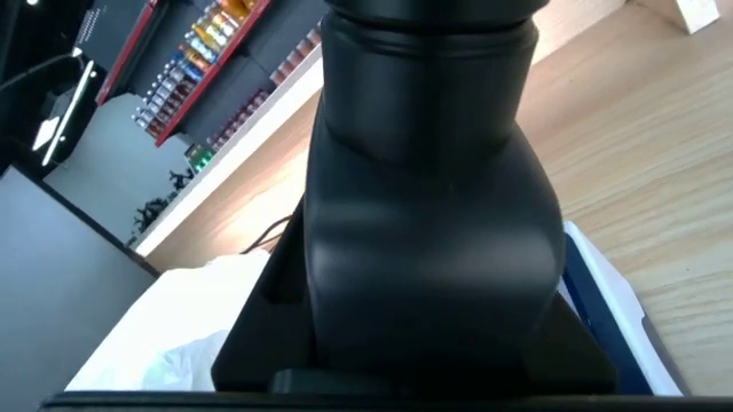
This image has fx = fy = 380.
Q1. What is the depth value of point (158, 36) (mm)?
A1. 2100 millimetres.

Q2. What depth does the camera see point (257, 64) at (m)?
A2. 2.153 metres.

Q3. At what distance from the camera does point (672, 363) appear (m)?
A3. 0.171 metres.

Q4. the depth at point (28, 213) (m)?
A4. 0.539 metres.

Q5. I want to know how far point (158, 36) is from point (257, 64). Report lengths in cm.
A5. 56.5 centimetres.

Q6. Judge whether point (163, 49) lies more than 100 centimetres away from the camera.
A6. Yep.

